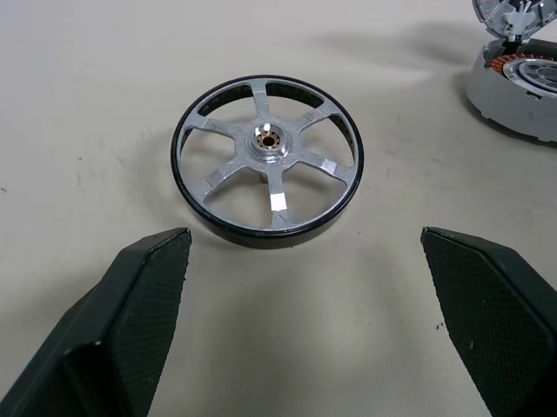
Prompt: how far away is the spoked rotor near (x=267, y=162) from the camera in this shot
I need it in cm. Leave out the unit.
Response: 14.8

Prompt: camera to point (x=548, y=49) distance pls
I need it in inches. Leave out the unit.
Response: 8.8

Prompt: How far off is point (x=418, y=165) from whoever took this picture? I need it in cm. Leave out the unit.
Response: 18.0

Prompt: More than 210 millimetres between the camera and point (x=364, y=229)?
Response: no

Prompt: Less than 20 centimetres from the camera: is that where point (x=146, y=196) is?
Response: yes

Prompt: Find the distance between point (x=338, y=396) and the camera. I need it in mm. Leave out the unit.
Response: 110

